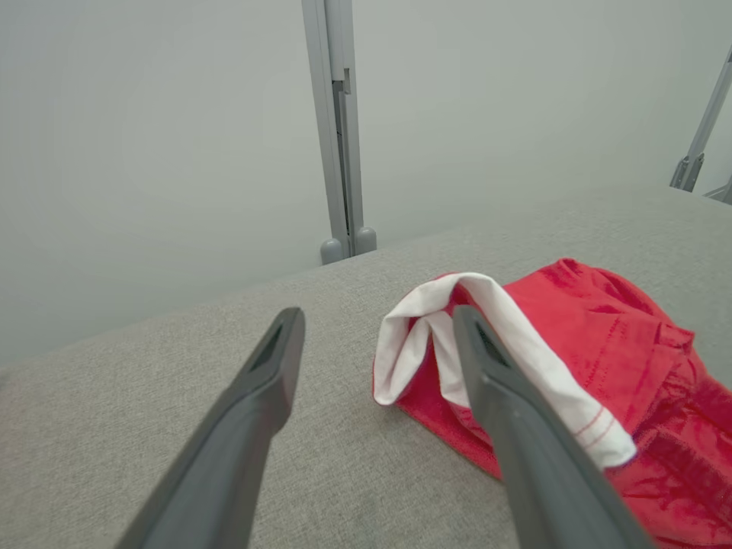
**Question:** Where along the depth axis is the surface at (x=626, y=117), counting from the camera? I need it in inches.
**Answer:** The depth is 30.8 inches.

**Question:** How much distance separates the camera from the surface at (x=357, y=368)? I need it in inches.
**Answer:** Somewhere near 9.8 inches.

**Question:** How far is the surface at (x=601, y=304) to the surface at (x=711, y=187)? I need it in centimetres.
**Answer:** 108.7 centimetres or so.

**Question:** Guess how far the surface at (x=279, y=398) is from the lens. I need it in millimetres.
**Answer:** Approximately 80 millimetres.

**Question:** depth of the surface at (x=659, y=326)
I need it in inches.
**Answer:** It's 6.5 inches away.

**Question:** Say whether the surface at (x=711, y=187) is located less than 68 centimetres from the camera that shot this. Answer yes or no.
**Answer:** No

